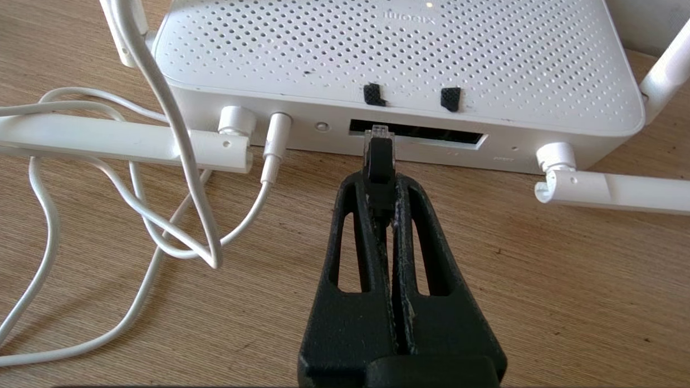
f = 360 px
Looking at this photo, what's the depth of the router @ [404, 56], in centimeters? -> 13.7
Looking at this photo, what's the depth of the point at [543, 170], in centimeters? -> 14.0
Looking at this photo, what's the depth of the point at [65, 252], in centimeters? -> 13.3
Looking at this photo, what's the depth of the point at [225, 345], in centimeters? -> 12.3
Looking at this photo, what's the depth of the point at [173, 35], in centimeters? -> 13.4
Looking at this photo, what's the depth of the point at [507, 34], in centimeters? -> 14.4
